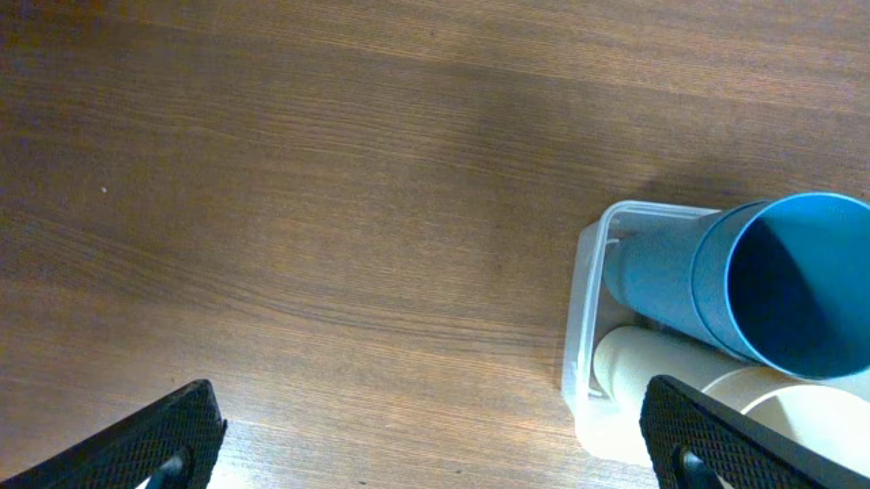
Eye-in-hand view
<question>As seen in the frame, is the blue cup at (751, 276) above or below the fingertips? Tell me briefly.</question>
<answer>In the frame, the blue cup at (751, 276) is above the fingertips.</answer>
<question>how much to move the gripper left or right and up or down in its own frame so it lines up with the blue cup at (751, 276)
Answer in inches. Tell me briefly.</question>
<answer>Shift 8.4 inches right and 3.0 inches down.</answer>
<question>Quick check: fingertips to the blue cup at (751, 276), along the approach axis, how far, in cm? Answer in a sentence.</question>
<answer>Projected onto the approach axis, the distance from the fingertips to the blue cup at (751, 276) comes to 18.6 centimetres.</answer>
